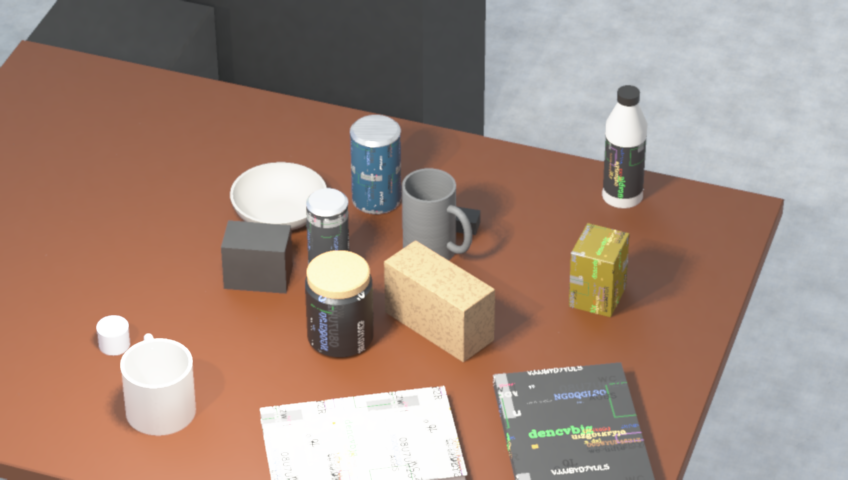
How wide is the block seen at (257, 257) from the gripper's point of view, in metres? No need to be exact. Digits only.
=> 0.1
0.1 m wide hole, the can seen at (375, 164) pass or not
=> yes
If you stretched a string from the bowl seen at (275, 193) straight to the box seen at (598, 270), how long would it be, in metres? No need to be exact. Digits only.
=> 0.5
